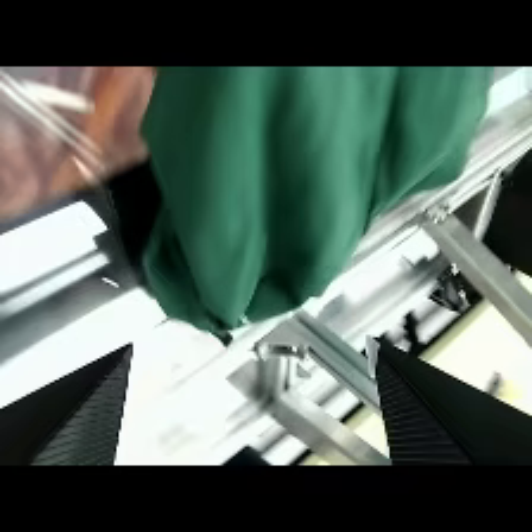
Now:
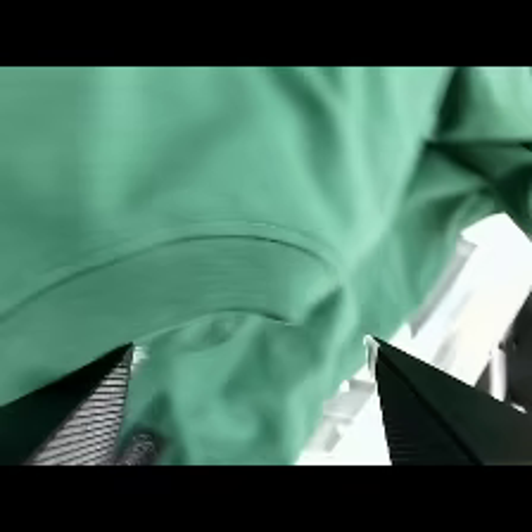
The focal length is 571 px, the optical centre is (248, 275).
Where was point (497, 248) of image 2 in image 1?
out of view
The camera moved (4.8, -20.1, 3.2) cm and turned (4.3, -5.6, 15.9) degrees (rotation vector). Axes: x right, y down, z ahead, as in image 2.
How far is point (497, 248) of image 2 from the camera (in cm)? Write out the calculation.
Match in image 1: out of view, so can't triangulate
Depth ~ 51.3 cm
